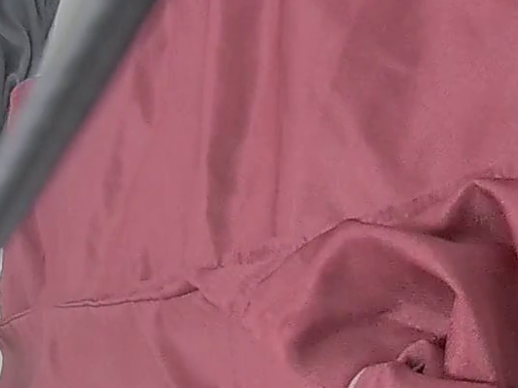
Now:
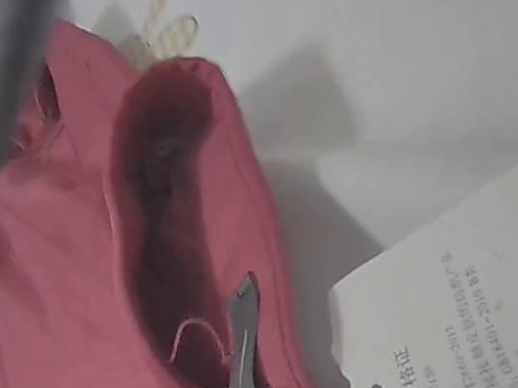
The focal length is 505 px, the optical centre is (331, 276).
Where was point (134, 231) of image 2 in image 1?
moved
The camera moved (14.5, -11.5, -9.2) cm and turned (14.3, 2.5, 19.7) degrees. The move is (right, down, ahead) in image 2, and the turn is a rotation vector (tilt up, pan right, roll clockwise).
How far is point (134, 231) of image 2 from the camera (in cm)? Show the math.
In image 1: it moved, so can't triangulate
Depth by eye ≈ 13.0 cm
